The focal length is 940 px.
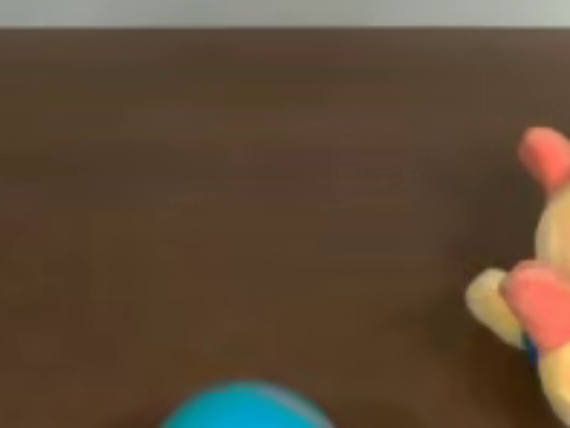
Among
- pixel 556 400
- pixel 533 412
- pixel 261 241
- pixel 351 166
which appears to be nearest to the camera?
pixel 556 400

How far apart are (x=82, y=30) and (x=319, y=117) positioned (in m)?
0.196

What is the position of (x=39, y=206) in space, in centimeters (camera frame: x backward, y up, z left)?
(-45.6, 0.4, 11.2)

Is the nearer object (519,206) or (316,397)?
(316,397)

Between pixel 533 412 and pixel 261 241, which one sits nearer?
pixel 533 412

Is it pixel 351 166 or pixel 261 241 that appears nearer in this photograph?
pixel 261 241

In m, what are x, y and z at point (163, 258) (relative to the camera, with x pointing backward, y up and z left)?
(-0.418, -0.019, 0.051)

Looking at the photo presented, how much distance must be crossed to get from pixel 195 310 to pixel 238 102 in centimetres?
17.8

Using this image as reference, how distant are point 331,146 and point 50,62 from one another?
0.201 meters

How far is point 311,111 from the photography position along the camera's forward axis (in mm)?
523

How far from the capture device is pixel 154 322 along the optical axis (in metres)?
0.383

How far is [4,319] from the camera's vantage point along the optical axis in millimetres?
391

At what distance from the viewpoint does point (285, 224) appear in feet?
1.422

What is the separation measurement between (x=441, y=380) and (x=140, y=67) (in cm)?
31.1

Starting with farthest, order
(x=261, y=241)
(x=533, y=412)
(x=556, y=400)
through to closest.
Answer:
(x=261, y=241) > (x=533, y=412) > (x=556, y=400)

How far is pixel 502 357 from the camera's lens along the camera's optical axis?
353mm

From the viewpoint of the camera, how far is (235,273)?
0.407 meters

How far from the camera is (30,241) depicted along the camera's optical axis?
434 millimetres

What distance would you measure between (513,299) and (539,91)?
25.0 centimetres

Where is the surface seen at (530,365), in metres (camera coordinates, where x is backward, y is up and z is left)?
(-0.347, -0.057, -0.093)

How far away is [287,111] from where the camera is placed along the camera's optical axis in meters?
0.524

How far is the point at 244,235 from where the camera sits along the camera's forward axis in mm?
429

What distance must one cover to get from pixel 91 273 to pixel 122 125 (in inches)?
5.14
